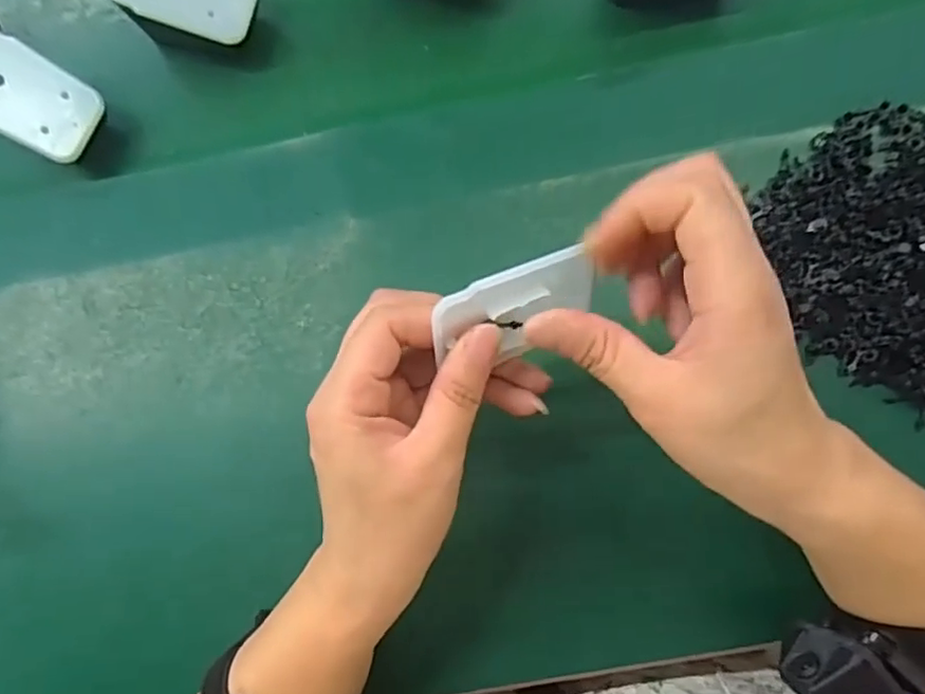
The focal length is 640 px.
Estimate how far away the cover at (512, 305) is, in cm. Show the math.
Edges: (432, 343), (594, 280)
True size ~ 6.5 cm
Size in the image = sqrt((594 - 432)**2 + (343 - 280)**2) = 174 px
Depth = focal length * true size / size in the image = 640 * 6.5 / 174 = 23.9 cm
